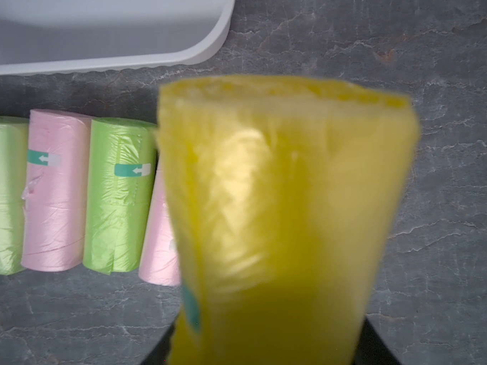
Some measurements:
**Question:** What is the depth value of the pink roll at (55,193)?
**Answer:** Looks like 199 mm.

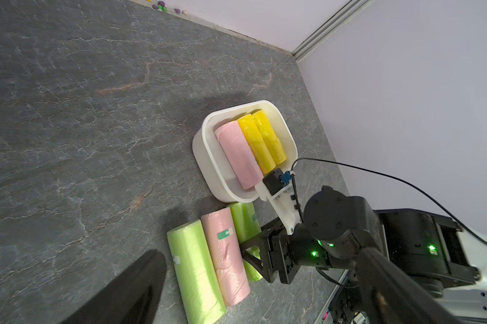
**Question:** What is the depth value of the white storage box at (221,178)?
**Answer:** Looks like 348 mm.

